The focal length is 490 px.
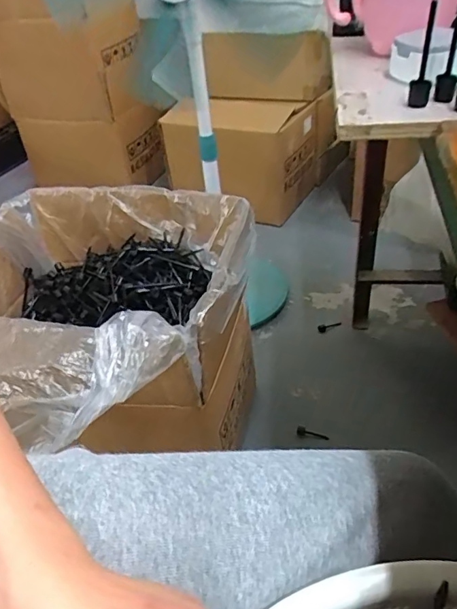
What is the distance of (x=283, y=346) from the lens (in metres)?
1.198

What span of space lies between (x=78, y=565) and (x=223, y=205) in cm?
66.5

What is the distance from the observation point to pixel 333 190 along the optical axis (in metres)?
1.624

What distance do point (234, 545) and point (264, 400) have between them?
2.739 ft

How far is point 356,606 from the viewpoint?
0.275m

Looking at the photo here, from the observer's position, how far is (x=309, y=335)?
1.206 meters

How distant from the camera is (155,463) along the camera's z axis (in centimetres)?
31.8

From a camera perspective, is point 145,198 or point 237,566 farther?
point 145,198

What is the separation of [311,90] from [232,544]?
1394 millimetres

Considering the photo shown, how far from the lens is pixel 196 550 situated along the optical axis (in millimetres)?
271

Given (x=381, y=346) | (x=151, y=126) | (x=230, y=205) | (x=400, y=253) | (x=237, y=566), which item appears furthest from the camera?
(x=151, y=126)

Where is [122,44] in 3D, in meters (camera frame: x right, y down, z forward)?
(-0.321, -0.787, 1.546)

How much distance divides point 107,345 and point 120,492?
1.004 ft

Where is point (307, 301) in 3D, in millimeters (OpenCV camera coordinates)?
(207, -6, 1290)

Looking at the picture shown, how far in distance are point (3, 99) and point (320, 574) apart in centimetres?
195.8

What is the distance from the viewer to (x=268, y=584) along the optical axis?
0.905 ft

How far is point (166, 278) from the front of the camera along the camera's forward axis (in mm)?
830

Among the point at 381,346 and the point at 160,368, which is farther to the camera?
the point at 381,346

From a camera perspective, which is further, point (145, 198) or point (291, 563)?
point (145, 198)

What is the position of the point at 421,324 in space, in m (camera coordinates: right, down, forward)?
(0.460, 0.049, 1.174)

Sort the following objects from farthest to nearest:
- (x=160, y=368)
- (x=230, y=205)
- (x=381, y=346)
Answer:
(x=381, y=346)
(x=230, y=205)
(x=160, y=368)

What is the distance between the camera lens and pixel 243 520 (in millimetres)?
291

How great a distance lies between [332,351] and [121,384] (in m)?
0.711
